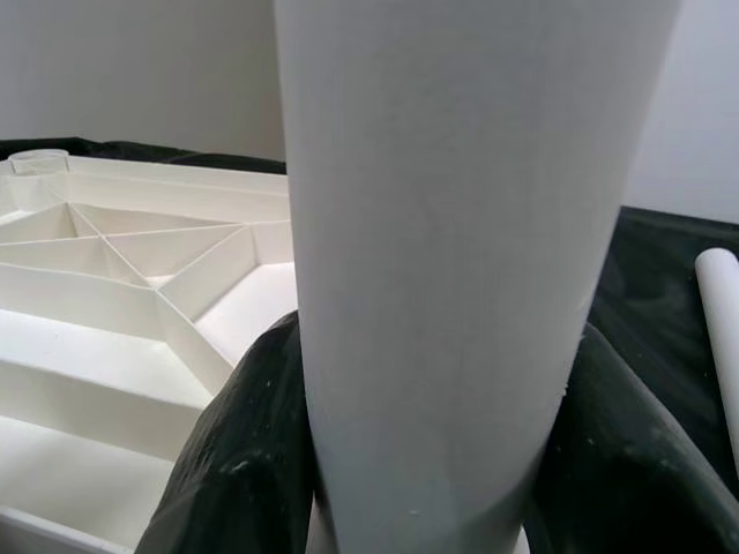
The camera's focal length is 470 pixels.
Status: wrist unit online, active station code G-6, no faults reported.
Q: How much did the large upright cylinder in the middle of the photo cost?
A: The photo doesn't show what the cylinder cost, so I can't tell.
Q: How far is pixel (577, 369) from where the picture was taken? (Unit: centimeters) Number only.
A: 6
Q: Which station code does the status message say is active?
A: Station code G-6
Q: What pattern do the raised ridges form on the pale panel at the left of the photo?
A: They cross and branch to form triangles and other angular compartments.
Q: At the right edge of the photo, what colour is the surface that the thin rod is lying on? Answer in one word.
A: Black
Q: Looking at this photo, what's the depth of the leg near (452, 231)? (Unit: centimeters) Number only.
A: 5
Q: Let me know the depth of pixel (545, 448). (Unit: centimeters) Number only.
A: 6
